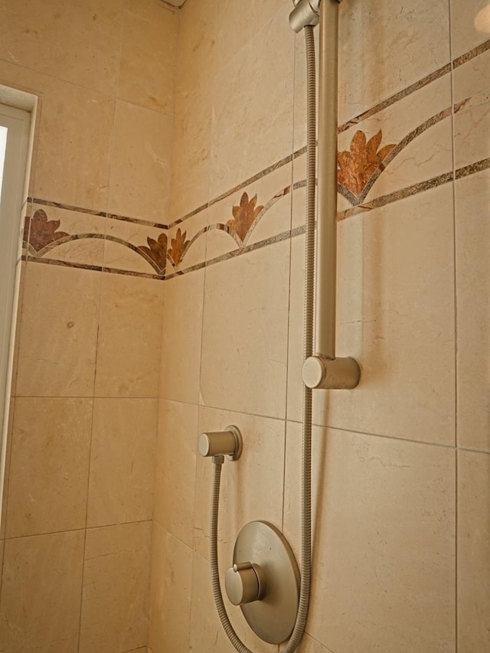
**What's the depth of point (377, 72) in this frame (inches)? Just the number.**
34.8

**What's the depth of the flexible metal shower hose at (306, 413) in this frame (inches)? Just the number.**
35.0

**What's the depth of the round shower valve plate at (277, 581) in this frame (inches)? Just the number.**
37.4

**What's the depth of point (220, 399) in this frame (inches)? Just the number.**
46.1

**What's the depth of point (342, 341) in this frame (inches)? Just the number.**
35.1

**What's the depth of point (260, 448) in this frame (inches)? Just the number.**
41.1

